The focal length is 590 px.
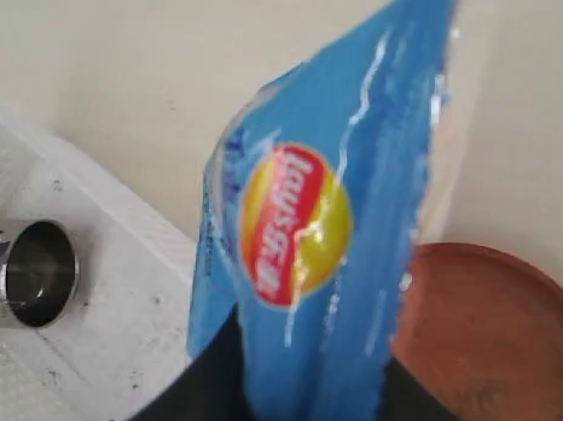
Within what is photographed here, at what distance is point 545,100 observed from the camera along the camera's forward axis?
1.036 feet

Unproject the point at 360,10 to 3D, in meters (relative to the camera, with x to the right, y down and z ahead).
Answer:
(0.047, -0.119, 0.352)

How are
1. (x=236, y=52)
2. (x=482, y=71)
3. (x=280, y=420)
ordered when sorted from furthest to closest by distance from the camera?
(x=236, y=52) > (x=482, y=71) > (x=280, y=420)

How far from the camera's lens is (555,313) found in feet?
0.988

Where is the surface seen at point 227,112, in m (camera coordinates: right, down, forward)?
(-0.034, -0.062, 0.373)

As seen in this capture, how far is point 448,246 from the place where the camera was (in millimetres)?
316

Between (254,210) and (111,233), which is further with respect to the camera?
(111,233)

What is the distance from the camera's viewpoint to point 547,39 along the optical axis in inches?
12.54

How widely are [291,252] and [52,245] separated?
0.326 m

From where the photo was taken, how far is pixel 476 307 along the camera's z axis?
0.314 meters

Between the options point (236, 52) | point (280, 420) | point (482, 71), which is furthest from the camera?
point (236, 52)

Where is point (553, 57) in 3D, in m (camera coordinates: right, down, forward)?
(0.144, -0.081, 0.317)

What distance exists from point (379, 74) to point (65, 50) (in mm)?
385

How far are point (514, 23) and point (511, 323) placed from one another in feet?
0.529

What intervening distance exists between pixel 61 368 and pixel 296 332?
35.0 cm

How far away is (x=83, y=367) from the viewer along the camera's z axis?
1.267 ft

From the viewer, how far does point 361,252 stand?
8.2 centimetres

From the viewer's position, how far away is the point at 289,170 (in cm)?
8.7

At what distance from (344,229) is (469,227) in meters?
0.256

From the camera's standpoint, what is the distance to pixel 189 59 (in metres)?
0.385

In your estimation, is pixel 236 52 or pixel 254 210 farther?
pixel 236 52

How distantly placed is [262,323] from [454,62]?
28.2 centimetres
